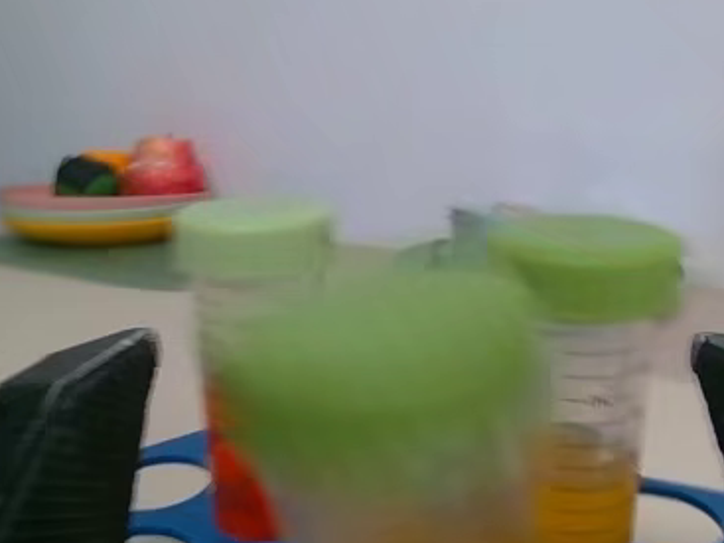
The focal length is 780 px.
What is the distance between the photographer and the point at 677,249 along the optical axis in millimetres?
127

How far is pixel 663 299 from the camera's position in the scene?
0.407ft

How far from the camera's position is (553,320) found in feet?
0.420

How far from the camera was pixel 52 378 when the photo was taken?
7.4cm

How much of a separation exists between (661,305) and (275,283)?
7.1 cm

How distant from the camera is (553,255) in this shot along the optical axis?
12.7 cm

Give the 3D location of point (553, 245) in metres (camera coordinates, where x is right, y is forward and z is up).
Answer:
(0.032, 0.129, 0.004)

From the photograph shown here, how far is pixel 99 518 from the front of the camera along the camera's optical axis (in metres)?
0.074

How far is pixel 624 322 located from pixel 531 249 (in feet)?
0.062

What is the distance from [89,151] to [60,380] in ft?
2.594

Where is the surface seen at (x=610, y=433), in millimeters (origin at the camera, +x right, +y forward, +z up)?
(43, 133, -28)

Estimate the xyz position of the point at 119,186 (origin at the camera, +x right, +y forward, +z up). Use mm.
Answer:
(-217, 700, 76)

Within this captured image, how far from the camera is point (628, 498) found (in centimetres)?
13.9

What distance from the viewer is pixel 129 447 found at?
0.082 metres

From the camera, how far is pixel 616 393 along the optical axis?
0.129m
